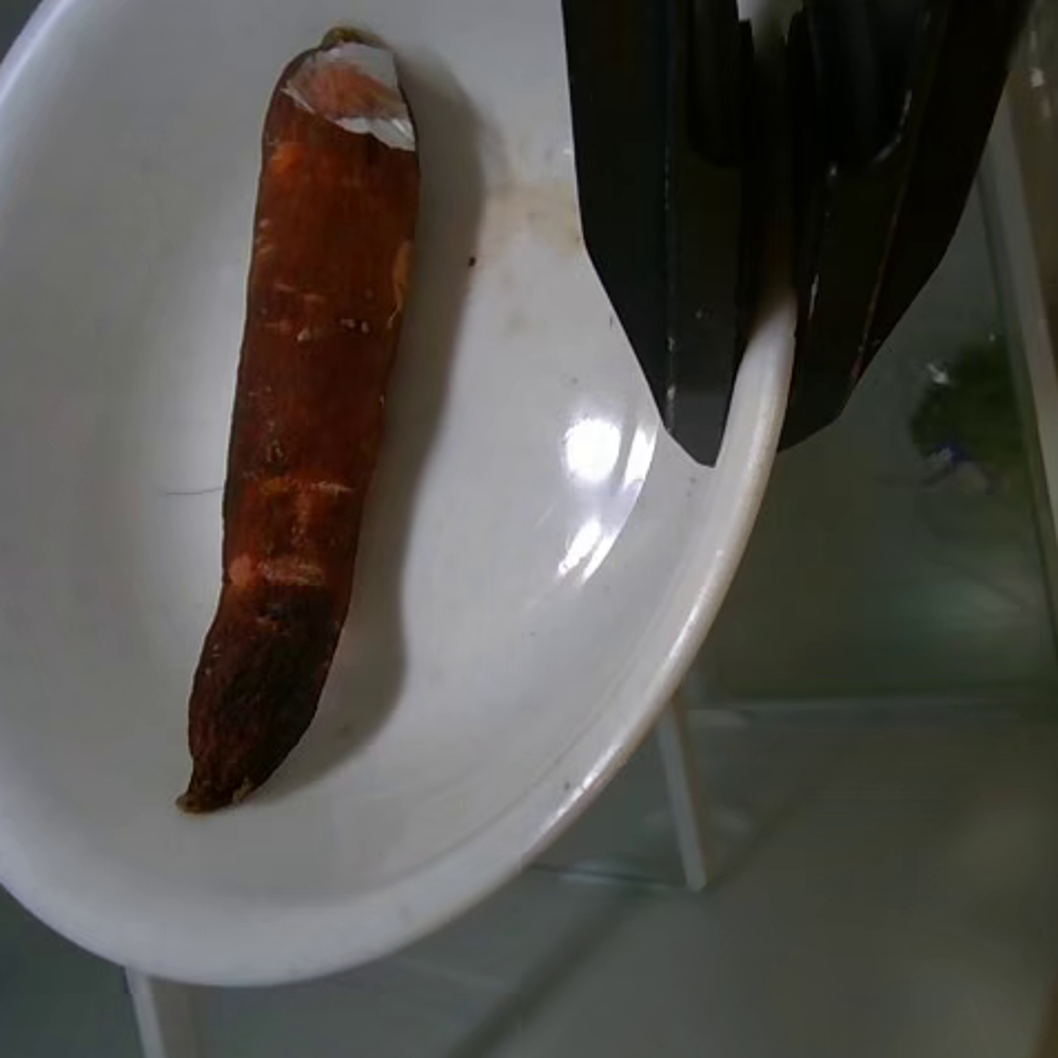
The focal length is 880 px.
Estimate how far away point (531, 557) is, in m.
0.13
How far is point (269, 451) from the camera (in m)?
0.13
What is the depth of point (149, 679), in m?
0.15
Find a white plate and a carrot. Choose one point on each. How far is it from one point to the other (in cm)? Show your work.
White plate: at (546, 564), depth ≈ 12.8 cm
Carrot: at (336, 220), depth ≈ 13.0 cm
Offset in the image plane ≈ 6.0 cm
Depth offset = 13.0 - 12.8 = 0.2 cm
Total distance = sqrt(offset in the image plane^2 + depth offset^2) = sqrt(6.0^2 + 0.2^2) = 6.0 cm
